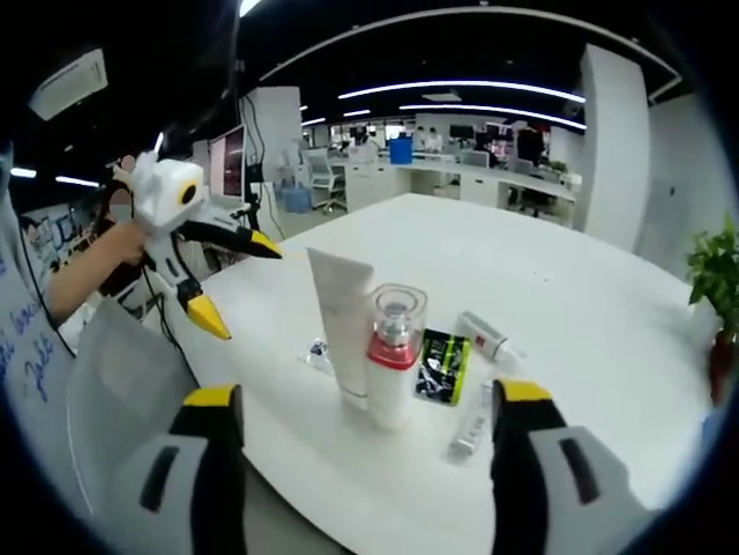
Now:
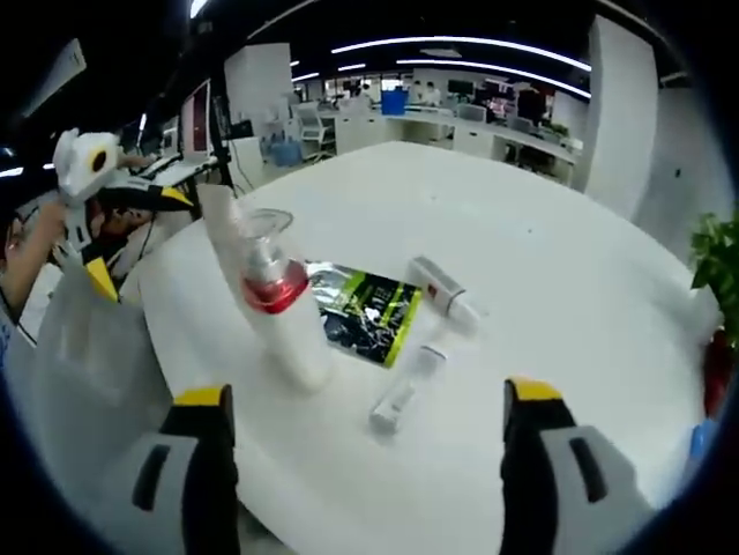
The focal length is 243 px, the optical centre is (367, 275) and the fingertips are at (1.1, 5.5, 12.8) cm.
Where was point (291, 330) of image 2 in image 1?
[399, 381]
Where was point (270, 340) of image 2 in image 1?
[376, 389]
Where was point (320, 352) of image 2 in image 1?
[407, 397]
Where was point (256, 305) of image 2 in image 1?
[382, 362]
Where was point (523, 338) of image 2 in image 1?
[554, 371]
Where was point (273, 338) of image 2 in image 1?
[385, 388]
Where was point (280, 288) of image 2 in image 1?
[406, 351]
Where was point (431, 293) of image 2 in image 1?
[479, 342]
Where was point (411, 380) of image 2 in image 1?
[481, 412]
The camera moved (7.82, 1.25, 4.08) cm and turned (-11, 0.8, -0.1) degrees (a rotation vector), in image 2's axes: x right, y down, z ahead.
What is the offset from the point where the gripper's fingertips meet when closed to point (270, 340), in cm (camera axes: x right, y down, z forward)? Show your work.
In image 1: (376, 389)
Lens distortion: too large to triangulate
Estimated depth ≈ 15.8 cm
Right of the camera ≈ -6.9 cm
Down from the camera ≈ 4.6 cm
From the fingertips = (right, down, depth) − fingertips = (-6.9, 4.6, 15.8) − (1.1, 5.5, 12.8) = (-8.0, -0.9, 3.0) cm
Would closing now pinch that exact spot? no
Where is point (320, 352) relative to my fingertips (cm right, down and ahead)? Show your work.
In image 1: (407, 397)
Lens distortion: too large to triangulate
Estimated depth ≈ 18.6 cm
Right of the camera ≈ -3.8 cm
Down from the camera ≈ 6.1 cm
From the fingertips = (right, down, depth) − fingertips = (-3.8, 6.1, 18.6) − (1.1, 5.5, 12.8) = (-4.9, 0.6, 5.8) cm
Would closing now pinch that exact spot? no
